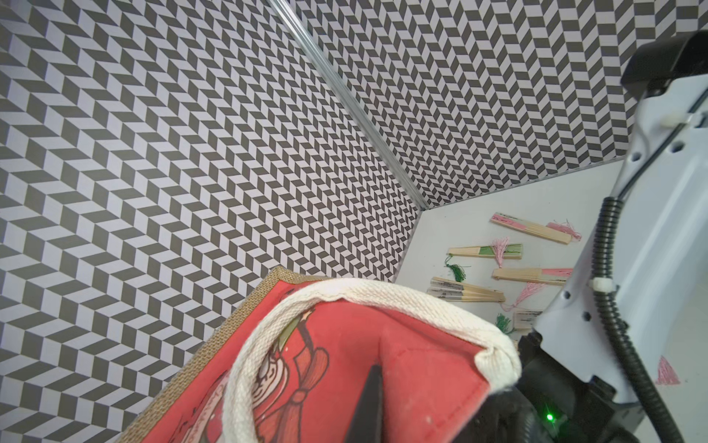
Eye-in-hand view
Measured from the camera, the spot at pixel (249,229) is 55 cm away.
The depth of the spot at pixel (608,115) is 53 cm.
The image puts the spot at pixel (108,224) at a depth of 40 cm.
